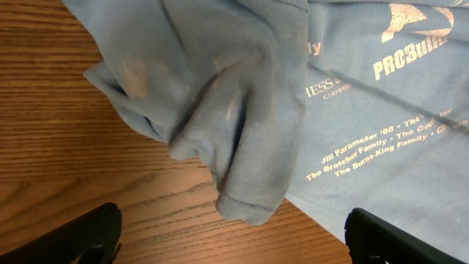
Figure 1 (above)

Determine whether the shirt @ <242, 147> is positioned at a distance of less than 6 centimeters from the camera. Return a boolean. False
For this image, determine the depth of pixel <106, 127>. 14.9 centimeters.
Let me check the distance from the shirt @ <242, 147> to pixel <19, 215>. 16.1 centimeters.
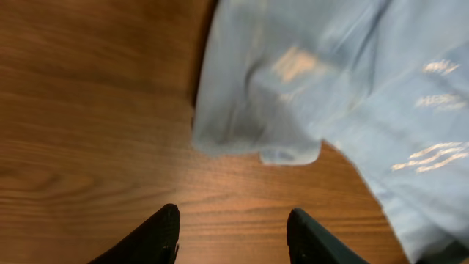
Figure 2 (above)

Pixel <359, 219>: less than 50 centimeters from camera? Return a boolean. True
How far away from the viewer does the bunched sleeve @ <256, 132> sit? 17.9 centimeters.
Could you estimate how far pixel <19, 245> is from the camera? 22.4 centimeters.
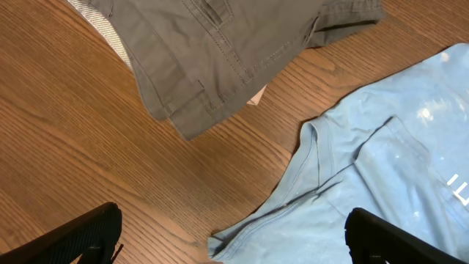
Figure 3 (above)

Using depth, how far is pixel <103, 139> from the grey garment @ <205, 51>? 19.1 centimeters.
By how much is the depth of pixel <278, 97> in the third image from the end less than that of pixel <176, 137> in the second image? 5.5 centimeters.
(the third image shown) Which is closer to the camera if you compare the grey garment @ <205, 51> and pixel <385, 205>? The grey garment @ <205, 51>.
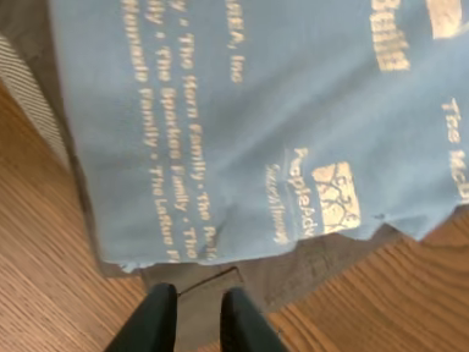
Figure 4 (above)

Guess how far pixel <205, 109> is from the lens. 14.9 centimeters.
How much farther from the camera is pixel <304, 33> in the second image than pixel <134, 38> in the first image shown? 2.9 centimeters.
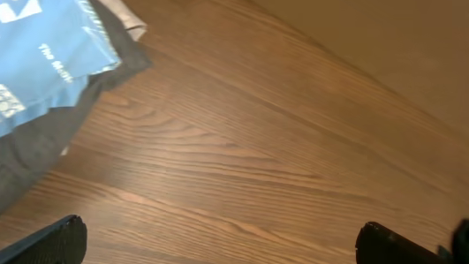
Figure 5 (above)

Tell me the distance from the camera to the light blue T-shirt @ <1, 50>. 26.3 centimeters.
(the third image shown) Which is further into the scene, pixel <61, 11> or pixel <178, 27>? Pixel <61, 11>.
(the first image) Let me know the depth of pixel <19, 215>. 15.9 centimeters.
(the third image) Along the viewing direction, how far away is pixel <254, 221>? 29.8 centimeters.
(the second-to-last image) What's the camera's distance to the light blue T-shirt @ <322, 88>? 15.4 centimeters.
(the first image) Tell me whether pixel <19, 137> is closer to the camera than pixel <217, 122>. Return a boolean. False
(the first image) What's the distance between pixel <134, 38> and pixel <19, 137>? 9.6 centimeters.
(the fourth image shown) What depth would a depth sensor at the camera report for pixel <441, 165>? 17.9 centimeters.
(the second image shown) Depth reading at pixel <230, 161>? 19.8 centimeters.
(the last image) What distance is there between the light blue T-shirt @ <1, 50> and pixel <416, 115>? 81.3 centimeters.
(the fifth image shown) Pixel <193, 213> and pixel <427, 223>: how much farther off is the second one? 27.1 centimeters.
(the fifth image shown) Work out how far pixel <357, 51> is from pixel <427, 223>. 46.5 centimeters.
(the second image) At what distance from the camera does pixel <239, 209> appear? 22.5 centimeters.
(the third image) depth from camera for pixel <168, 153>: 31.1 centimeters.
